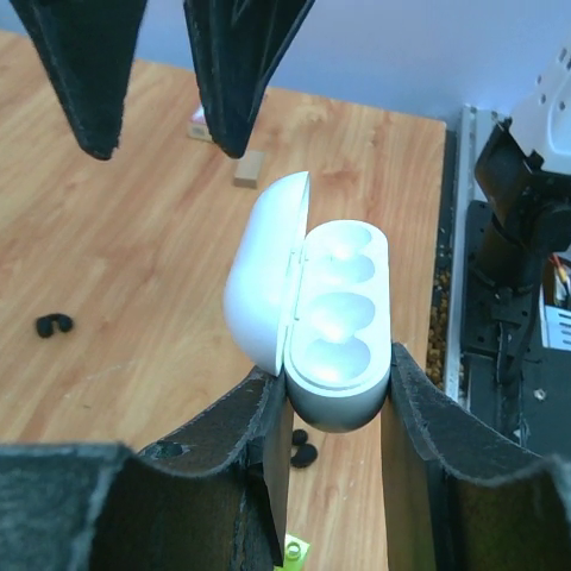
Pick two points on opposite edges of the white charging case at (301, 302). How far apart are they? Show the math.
Real size ~ 3.8 cm
Edges: (224, 302), (389, 302)
Size in the image = 389 - 224 = 165 px
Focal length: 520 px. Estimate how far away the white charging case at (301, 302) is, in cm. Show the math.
Depth = focal length * real size / size in the image = 520 * 3.8 / 165 = 12.0 cm
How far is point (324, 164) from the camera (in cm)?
58.2
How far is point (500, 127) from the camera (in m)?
0.405
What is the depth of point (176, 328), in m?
0.418
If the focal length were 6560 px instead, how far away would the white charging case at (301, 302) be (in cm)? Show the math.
Depth = focal length * real size / size in the image = 6560 * 3.8 / 165 = 151.1 cm
